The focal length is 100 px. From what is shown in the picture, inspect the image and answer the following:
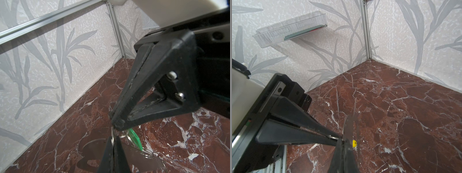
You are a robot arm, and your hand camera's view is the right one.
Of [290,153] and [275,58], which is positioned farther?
[275,58]

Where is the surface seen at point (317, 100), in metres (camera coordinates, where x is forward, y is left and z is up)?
(0.591, 0.186, -0.079)

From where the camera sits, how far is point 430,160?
27.8 cm

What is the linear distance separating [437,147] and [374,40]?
0.664 metres

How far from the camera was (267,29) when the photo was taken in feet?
1.633

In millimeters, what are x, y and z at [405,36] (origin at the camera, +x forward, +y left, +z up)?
(538, -313, 250)

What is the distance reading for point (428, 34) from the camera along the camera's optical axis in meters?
0.449

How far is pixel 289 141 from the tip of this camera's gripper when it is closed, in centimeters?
5.1

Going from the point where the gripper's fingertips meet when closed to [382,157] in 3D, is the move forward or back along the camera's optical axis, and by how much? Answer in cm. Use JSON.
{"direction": "forward", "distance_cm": 21.3}

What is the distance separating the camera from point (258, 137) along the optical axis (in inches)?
3.43

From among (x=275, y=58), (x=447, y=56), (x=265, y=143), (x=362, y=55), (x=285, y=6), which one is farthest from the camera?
(x=362, y=55)

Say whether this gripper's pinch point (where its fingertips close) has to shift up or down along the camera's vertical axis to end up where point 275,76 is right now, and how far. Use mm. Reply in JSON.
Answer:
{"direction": "up", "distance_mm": 64}

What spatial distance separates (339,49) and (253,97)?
2.280 feet

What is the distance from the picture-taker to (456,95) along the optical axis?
402 millimetres

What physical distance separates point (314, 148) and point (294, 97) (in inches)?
12.55

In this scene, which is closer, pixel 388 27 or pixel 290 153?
pixel 290 153

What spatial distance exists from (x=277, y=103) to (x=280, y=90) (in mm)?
29

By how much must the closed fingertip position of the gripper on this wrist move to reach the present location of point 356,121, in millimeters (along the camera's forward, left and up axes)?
(325, -46, -90)

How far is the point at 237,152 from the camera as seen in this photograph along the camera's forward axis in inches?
3.19

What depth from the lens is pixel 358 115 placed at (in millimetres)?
438

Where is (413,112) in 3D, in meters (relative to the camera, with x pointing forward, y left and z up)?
(0.390, -0.255, -0.095)

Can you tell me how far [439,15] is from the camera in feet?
1.297

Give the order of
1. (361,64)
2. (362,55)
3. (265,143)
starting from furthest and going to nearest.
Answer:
(362,55)
(361,64)
(265,143)

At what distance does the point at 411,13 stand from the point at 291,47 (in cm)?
66.6

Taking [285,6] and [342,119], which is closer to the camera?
[342,119]

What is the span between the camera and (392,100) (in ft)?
1.492

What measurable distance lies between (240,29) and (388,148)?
2.692 ft
